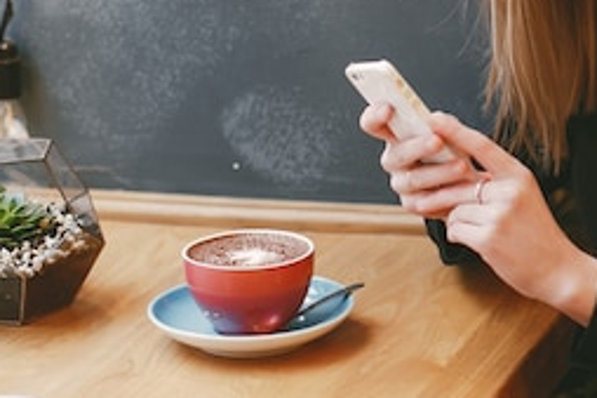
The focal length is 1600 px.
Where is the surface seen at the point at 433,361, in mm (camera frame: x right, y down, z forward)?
(117, 141, 1394)

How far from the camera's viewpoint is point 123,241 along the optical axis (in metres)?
1.74

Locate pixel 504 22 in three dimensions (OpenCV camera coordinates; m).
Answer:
(0.20, -0.17, 1.52)

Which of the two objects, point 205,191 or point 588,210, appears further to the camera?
point 205,191

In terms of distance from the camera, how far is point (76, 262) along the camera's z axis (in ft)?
4.94

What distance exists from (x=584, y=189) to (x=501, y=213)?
0.22 metres

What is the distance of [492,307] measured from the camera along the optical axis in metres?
1.51

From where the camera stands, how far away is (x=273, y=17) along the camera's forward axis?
175 cm

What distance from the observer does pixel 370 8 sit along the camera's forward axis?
1.70 meters

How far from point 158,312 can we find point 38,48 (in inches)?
20.1

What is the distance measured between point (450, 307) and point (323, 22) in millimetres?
377

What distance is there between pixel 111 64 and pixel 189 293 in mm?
410

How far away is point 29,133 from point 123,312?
44 centimetres

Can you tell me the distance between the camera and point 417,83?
1.70m

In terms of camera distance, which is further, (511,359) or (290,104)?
(290,104)

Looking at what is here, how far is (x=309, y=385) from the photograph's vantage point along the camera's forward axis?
135 cm

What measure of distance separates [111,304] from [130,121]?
35 centimetres

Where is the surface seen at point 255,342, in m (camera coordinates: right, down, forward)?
(-0.04, 0.12, 1.38)

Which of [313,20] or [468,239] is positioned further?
[313,20]

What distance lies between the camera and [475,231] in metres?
1.37

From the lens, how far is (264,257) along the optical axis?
4.73ft
